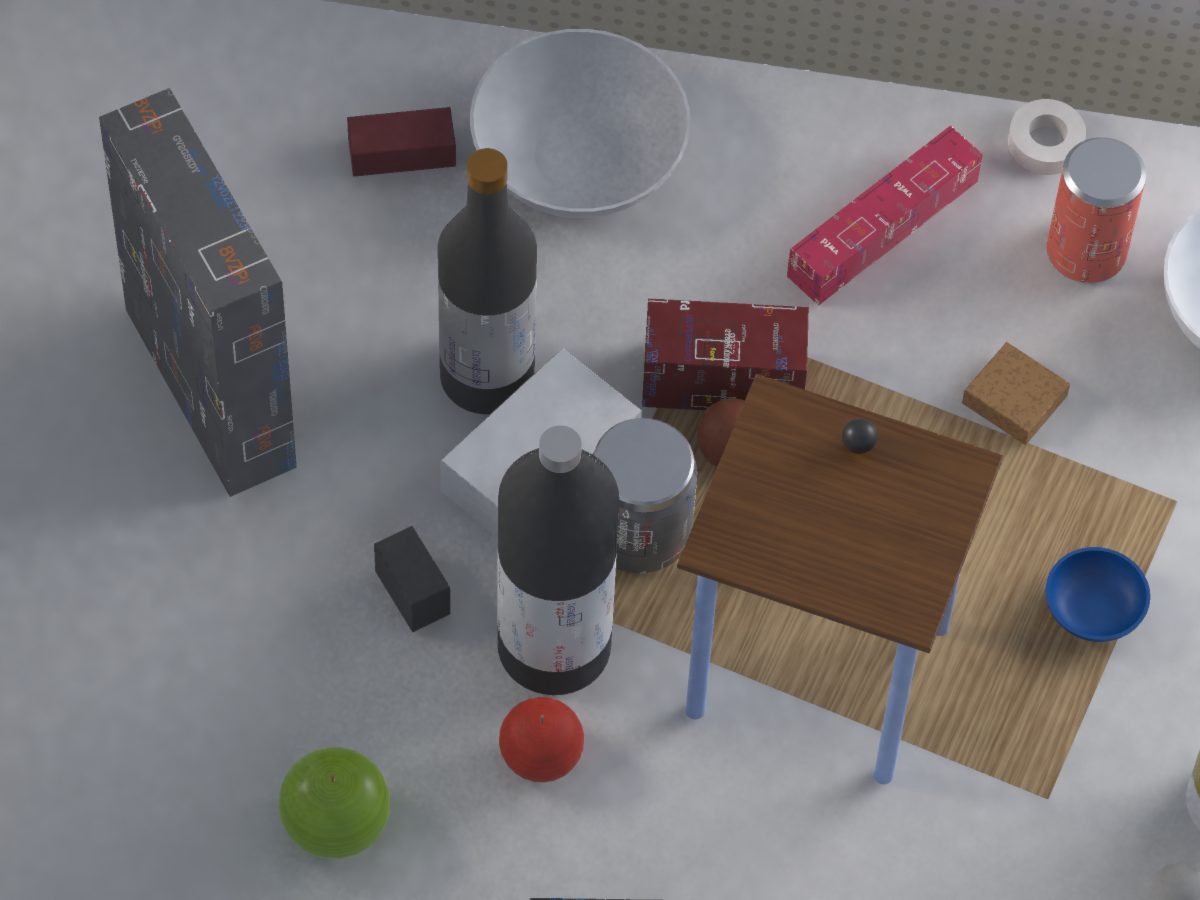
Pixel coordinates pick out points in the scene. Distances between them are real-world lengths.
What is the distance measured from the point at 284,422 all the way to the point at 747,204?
17.90 inches

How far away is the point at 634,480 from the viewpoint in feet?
10.616

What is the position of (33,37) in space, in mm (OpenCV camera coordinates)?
(-474, -345, 3562)

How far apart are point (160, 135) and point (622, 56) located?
489 mm

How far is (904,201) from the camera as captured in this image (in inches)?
135.79

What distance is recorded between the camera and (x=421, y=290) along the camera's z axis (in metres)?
3.447

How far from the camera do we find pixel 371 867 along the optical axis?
319.2cm

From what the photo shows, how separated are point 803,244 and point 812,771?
1.477 ft

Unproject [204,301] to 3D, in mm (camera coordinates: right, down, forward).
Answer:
(-289, -109, 3112)

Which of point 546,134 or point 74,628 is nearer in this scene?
point 74,628

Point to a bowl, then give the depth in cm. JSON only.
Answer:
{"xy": [582, 121], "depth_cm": 352.7}

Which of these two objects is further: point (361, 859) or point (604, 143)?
point (604, 143)

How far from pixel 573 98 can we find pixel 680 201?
0.425 ft

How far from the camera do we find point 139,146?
3.177 metres

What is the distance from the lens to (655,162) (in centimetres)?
349.2

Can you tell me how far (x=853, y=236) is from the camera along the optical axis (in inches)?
135.08

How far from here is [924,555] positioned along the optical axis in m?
3.045

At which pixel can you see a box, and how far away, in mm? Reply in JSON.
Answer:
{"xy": [412, 579], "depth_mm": 3262}
